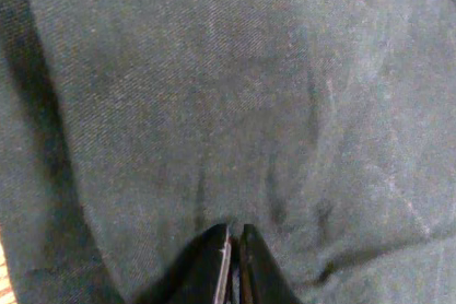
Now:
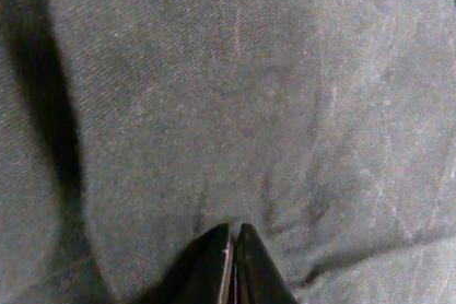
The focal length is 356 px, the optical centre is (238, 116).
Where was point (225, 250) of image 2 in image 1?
on the gripper
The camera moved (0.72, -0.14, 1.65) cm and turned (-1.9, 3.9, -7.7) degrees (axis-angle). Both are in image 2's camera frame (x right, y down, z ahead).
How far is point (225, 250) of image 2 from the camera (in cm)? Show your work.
Same point in image 1: it moves with the camera, so can't triangulate
Depth by eye ≈ 7.7 cm
